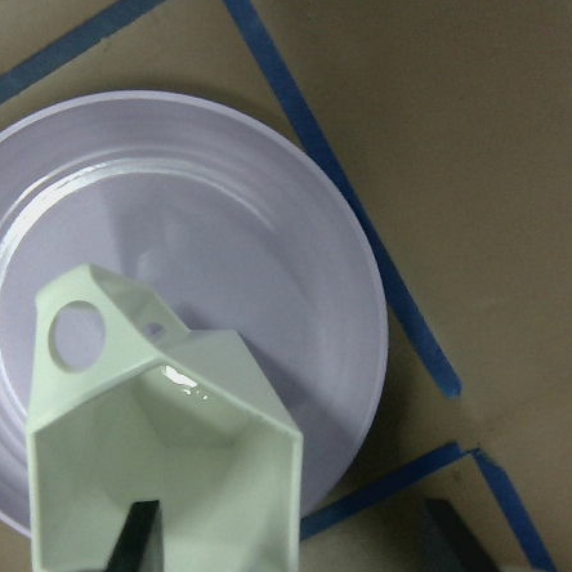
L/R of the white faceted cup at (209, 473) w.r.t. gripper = Left
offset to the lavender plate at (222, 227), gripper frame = Left by 2.4 cm; up by 8.1 cm; forward by 10.4 cm
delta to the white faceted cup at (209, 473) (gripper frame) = Left by 3.0 cm; down by 2.3 cm; forward by 9.0 cm
